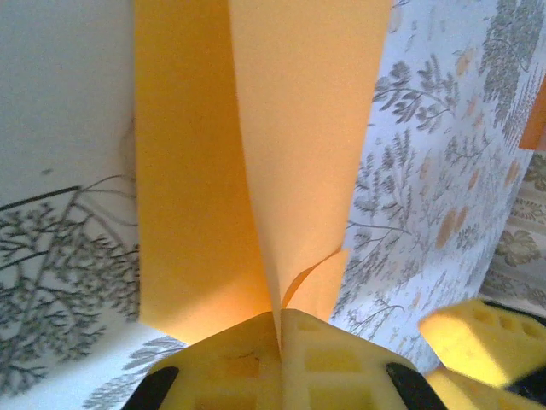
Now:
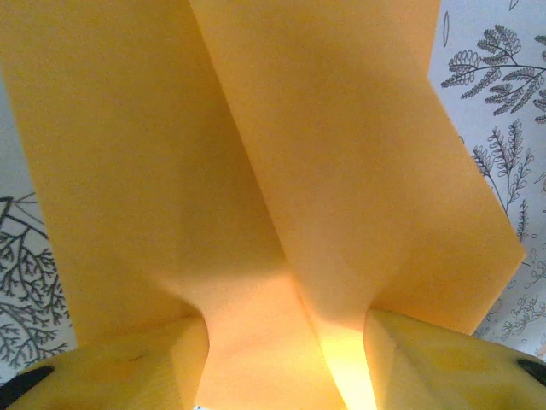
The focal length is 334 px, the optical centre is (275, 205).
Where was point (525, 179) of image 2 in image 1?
[410, 170]
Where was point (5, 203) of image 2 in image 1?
[74, 192]
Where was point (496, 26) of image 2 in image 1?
[399, 62]
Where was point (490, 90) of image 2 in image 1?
[395, 105]
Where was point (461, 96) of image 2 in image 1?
[381, 109]
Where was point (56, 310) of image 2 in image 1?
[100, 294]
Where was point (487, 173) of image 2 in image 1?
[391, 165]
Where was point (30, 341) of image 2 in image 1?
[75, 326]
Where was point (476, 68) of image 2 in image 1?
[389, 89]
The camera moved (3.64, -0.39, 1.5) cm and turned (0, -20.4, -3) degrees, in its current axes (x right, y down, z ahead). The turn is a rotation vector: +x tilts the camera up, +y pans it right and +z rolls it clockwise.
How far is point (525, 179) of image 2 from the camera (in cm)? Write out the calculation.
Match in image 1: (410, 170)
Lens distortion: small
With the camera's turn undone = (410, 170) rotated by (0, 20.4, 3) degrees = (582, 174)
Shift in x = 582 − 525 = 57 px
Pixels from centre = 582 − 275 = 307 px
Depth = (focal length × move right − pixels from centre × move ahead) ÷ shift = (334 × 3.64 − 307 × 1.5) ÷ 57 = (1215.76 − 460.5) ÷ 57 = 755.26 ÷ 57 = 13.3 cm
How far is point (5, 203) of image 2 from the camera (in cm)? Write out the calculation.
Match in image 1: (74, 192)
Lens distortion: small
With the camera's turn undone = (74, 192) rotated by (0, 20.4, 3) degrees = (213, 187)
Shift in x = 213 − 5 = 208 px
Pixels from centre = 213 − 275 = -62 px
Depth = (focal length × move right − pixels from centre × move ahead) ÷ shift = (334 × 3.64 − (-62) × 1.5) ÷ 208 = (1215.76 − (-93)) ÷ 208 = 1308.76 ÷ 208 = 6.3 cm
